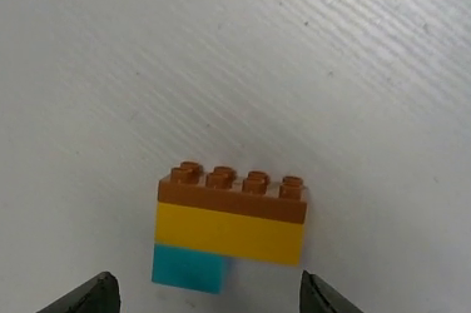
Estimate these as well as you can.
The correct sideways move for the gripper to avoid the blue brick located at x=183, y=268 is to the right.
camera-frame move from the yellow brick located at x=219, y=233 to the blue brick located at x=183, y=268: 1.6cm left, 1.6cm down and 0.8cm forward
